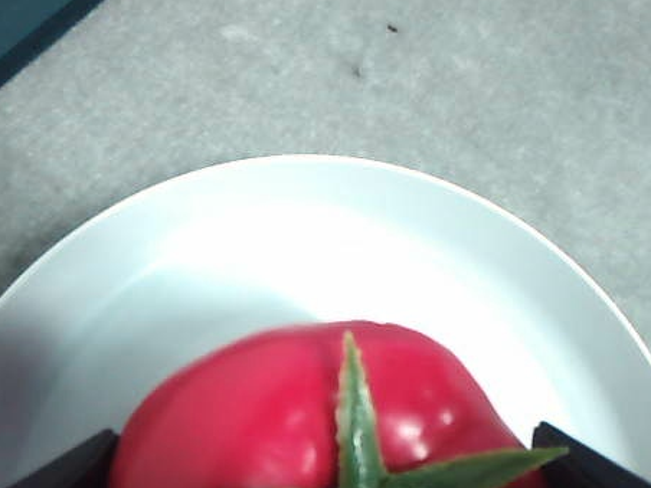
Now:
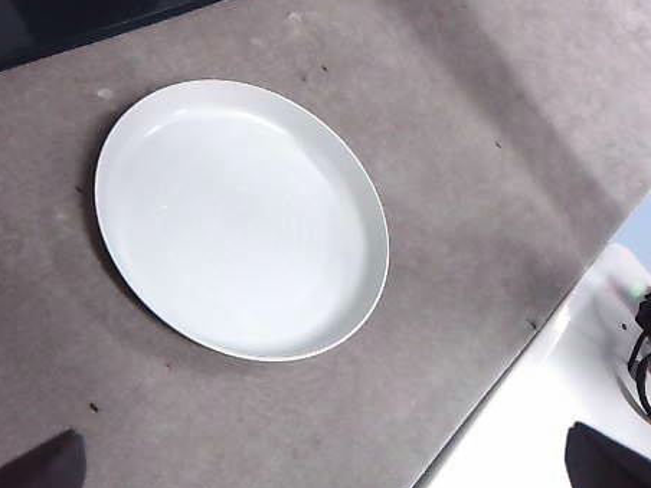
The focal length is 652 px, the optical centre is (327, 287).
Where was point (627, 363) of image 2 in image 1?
out of view
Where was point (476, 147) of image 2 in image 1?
out of view
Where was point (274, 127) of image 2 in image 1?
[325, 225]
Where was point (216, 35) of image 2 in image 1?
[146, 54]
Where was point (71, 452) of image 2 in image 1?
on the gripper
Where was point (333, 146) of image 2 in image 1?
[470, 219]
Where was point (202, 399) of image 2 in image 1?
out of view
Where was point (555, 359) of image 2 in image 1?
out of view
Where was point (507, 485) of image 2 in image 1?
out of view
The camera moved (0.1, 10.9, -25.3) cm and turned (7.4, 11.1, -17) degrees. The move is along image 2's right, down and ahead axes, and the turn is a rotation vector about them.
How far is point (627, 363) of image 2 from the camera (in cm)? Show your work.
Match in image 1: out of view, so can't triangulate
Depth by eye ≈ 52.9 cm
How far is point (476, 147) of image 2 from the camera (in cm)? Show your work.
Match in image 1: out of view, so can't triangulate
Depth by eye ≈ 54.4 cm
